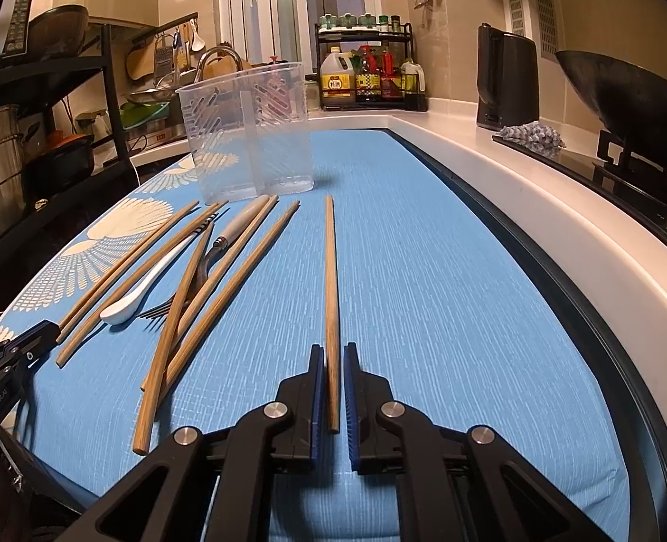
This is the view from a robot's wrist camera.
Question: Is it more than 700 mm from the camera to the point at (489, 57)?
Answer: no

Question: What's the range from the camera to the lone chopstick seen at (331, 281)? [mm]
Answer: Depth: 174 mm.

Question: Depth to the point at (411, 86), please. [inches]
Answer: It's roughly 35.6 in from the lens.

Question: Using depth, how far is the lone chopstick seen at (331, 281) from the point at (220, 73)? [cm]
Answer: approx 133.0 cm

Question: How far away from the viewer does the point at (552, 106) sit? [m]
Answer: It's about 0.598 m away.

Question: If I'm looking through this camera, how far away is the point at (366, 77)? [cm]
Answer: It's about 96.1 cm away.

